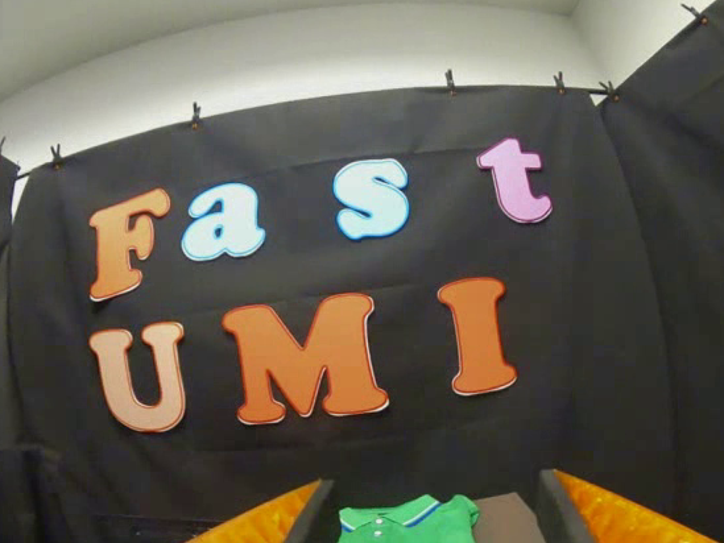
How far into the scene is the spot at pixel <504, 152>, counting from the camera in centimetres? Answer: 135.8cm
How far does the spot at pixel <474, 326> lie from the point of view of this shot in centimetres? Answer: 113.8cm
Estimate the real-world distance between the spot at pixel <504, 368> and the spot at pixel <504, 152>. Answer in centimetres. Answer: 82.1cm
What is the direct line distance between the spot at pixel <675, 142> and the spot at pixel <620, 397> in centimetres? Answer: 98.6cm
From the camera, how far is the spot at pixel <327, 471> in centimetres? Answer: 99.7cm
